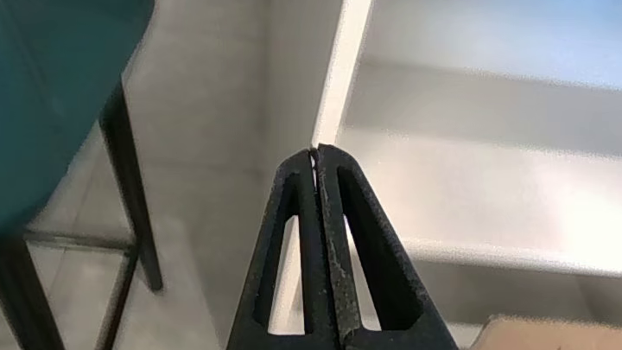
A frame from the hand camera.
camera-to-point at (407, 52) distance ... 30.2 in.
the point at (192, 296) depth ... 38.0 in.
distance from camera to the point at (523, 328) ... 24.7 in.
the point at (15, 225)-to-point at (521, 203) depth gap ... 8.5 in.
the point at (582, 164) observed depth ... 26.2 in.
